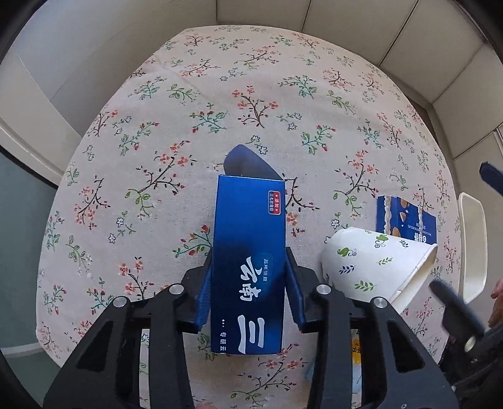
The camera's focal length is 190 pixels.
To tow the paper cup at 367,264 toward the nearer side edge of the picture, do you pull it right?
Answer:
yes
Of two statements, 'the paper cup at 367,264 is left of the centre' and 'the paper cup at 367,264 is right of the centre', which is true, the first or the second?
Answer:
the second
